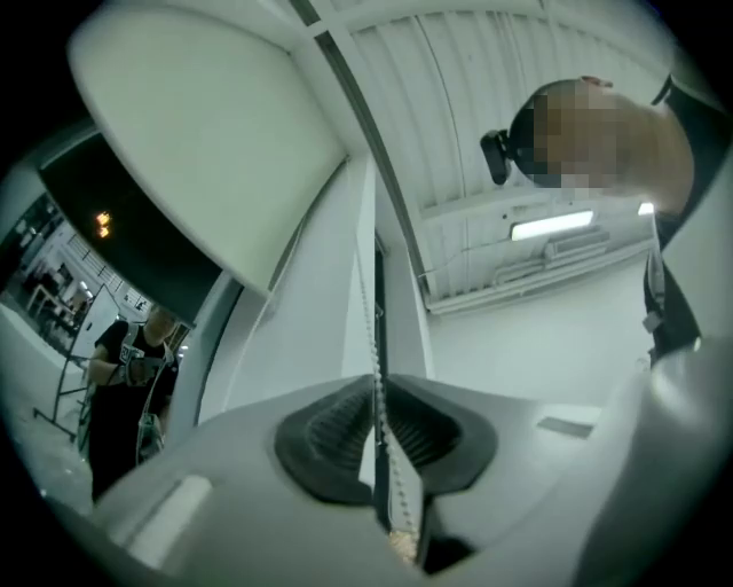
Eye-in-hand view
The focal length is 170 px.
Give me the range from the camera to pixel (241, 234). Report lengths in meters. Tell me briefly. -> Pixel (241, 234) lies at roughly 0.230 m from the camera.
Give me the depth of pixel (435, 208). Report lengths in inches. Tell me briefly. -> Along the camera's viewing axis, pixel (435, 208) is 55.7 in out.
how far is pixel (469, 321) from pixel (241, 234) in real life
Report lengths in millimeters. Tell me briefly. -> The segment joining pixel (241, 234) and pixel (469, 321) has a length of 2595 mm.
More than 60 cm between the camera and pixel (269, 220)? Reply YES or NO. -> NO
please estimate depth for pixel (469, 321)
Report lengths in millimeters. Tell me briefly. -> The distance between the lens and pixel (469, 321) is 2231 mm.
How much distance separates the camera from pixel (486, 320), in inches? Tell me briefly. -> In this image, the depth of pixel (486, 320) is roughly 83.9 in.
